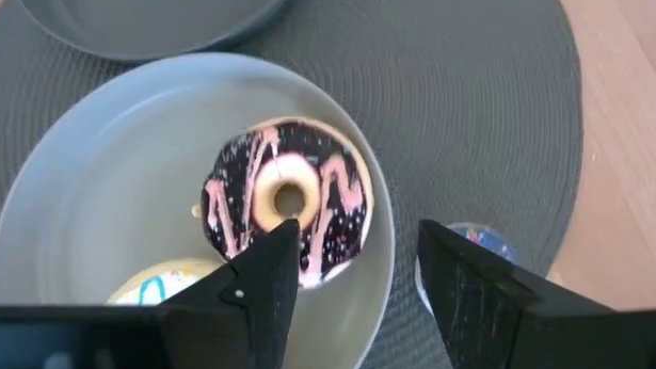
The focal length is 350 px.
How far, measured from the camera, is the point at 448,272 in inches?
3.37

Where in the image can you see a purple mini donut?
(480, 238)

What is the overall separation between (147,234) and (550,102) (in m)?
0.24

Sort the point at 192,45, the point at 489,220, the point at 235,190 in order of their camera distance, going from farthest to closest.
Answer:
the point at 192,45 > the point at 489,220 > the point at 235,190

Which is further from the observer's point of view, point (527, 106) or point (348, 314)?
point (527, 106)

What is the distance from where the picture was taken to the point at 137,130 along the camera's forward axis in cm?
20.0

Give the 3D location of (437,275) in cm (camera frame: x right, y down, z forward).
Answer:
(2.9, 2.4, 9.1)

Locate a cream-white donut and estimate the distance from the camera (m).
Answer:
(166, 284), 0.150 m

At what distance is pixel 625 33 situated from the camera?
200mm

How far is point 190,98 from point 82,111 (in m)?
0.06

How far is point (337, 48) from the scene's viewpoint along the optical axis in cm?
20.8

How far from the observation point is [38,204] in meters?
0.18

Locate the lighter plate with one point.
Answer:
[88, 172]

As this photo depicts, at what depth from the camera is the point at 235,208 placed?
0.512 feet

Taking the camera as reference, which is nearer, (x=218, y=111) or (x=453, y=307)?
(x=453, y=307)

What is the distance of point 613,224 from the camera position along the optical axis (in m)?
0.18

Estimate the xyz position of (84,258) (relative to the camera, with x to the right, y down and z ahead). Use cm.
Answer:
(-13.1, 4.0, 18.7)

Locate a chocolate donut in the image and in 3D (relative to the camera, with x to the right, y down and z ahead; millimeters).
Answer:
(312, 193), at (-7, 4, 159)

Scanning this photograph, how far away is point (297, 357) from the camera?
0.545ft

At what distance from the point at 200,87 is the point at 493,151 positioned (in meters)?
0.17

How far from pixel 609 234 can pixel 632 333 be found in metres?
0.17
